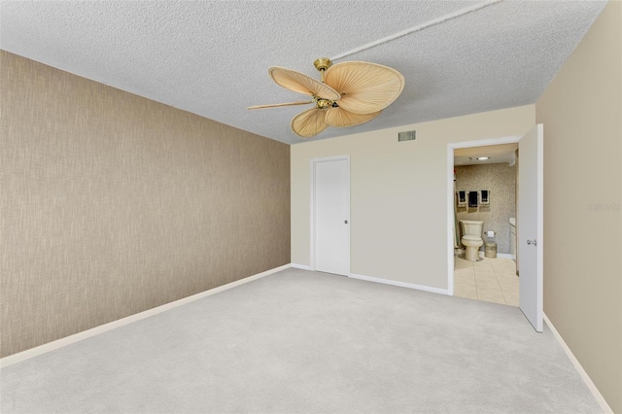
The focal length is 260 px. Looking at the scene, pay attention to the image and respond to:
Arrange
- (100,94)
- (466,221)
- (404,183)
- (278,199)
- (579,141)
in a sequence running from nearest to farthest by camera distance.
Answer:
1. (579,141)
2. (100,94)
3. (404,183)
4. (278,199)
5. (466,221)

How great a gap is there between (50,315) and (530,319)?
4611 mm

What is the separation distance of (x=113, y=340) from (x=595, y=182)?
4.05 meters

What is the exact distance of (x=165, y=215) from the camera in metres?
3.15

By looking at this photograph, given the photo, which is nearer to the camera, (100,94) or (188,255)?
(100,94)

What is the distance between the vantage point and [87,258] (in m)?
2.49

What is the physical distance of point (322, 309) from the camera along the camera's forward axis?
3.10m

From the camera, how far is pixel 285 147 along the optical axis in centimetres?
506

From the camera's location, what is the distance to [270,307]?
3.15m

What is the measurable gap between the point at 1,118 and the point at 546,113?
16.2 ft

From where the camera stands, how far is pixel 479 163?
634cm

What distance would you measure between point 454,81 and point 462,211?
494cm

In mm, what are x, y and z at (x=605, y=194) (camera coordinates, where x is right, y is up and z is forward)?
(1845, 76, 1606)

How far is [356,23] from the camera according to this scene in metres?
1.73

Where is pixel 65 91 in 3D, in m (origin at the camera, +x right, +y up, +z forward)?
(-2.25, 1.06, 2.35)

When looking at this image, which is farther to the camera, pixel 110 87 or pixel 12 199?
pixel 110 87

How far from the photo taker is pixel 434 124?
144 inches

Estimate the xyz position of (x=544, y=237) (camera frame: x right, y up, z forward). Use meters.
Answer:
(2.52, -0.33, 2.77)

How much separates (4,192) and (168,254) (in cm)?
149

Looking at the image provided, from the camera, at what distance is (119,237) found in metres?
2.72

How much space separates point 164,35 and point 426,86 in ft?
7.79

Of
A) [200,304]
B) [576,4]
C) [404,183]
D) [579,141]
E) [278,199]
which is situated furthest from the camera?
[278,199]

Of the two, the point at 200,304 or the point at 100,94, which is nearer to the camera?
the point at 100,94
